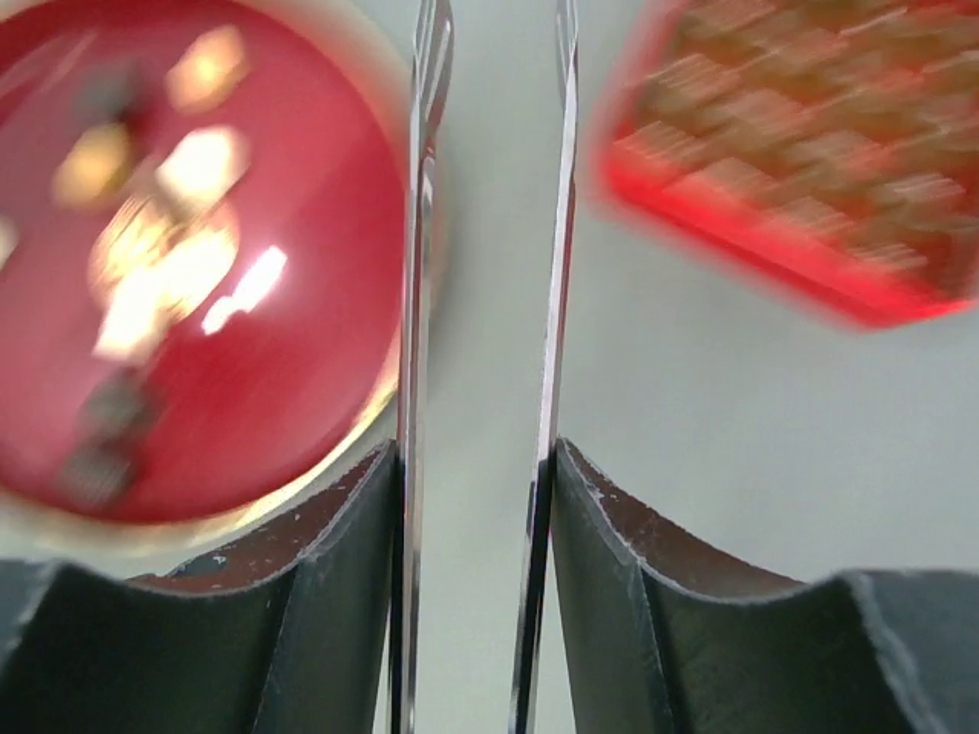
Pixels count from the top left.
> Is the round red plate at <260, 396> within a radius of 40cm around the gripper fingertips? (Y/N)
Y
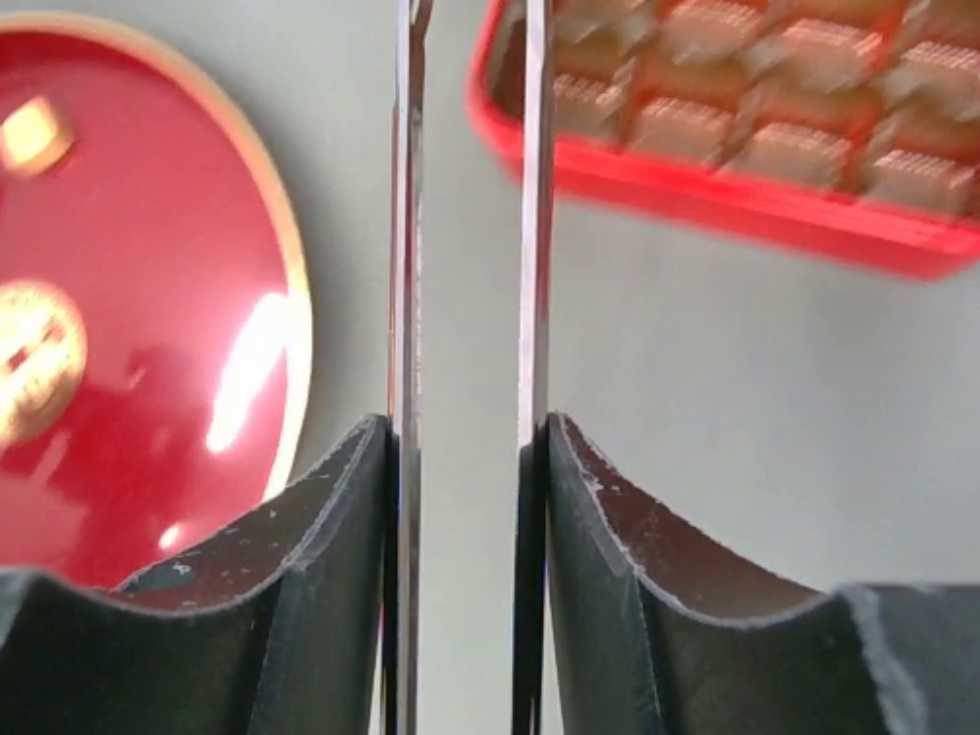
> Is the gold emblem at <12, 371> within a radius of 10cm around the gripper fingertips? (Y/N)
N
